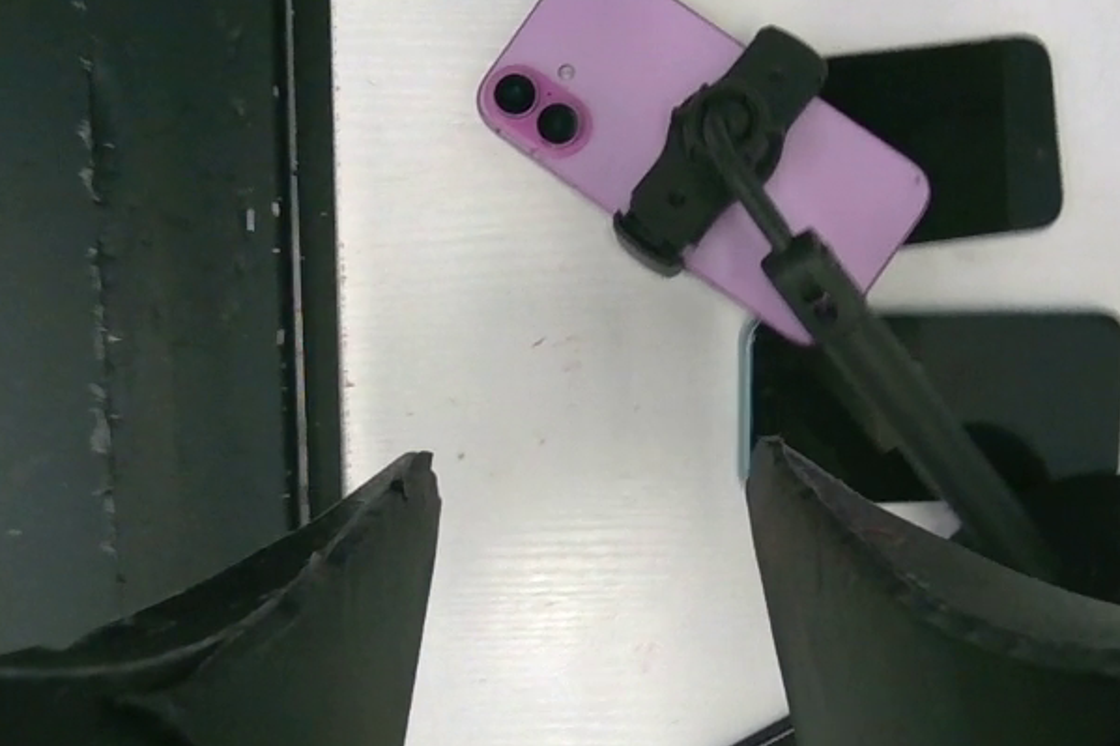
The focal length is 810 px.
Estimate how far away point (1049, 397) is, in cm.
29.8
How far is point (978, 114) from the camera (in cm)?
28.8
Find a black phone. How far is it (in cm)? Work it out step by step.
Pixel: (950, 100)
Endpoints: (932, 47), (953, 238)
Span in pixels = √((953 − 932)² + (238 − 47)²) = 192 px
True span ≈ 6.9 cm
Depth = focal length × true span ÷ span in pixels = 810 × 6.9 ÷ 192 = 29.1 cm
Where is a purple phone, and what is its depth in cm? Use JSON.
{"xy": [616, 53], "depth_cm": 27.9}
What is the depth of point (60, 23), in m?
0.270
